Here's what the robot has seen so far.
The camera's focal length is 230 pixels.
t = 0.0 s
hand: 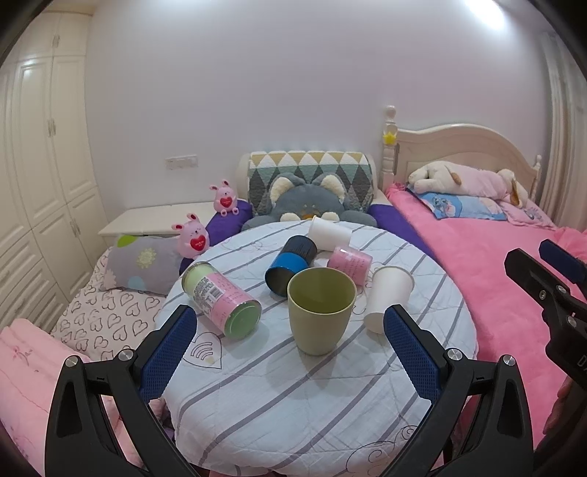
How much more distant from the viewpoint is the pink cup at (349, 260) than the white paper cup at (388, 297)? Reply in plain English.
The pink cup at (349, 260) is farther by 0.09 m.

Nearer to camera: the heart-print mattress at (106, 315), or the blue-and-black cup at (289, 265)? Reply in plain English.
the blue-and-black cup

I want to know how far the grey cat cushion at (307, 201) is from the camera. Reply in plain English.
About 1.02 m from the camera.

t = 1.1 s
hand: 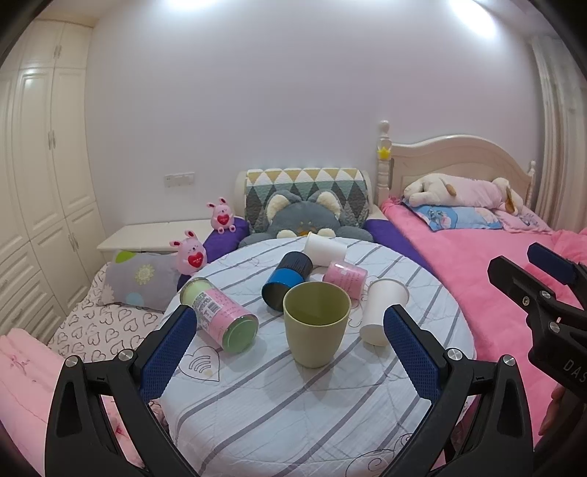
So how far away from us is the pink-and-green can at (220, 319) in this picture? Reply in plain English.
Depth: 0.28 m.

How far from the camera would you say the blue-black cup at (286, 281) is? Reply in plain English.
Roughly 0.36 m.

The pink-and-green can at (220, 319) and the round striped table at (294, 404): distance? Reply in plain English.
That's roughly 0.15 m.

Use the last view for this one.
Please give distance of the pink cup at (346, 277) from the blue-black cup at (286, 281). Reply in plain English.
roughly 0.10 m

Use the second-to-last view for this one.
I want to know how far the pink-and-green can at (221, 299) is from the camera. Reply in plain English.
It's 0.29 m away.

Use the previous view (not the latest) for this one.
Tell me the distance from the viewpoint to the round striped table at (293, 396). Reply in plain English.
Looks like 0.22 m.

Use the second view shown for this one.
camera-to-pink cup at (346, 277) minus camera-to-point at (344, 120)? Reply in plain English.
-0.76 m, approximately.

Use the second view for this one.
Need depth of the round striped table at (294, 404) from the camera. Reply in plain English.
It's roughly 0.22 m from the lens.

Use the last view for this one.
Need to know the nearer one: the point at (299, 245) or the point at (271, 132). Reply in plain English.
Closer: the point at (299, 245)

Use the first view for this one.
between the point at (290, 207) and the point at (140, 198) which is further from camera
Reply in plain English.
The point at (140, 198), I'd say.

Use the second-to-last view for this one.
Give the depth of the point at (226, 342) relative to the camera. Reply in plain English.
0.29 m.

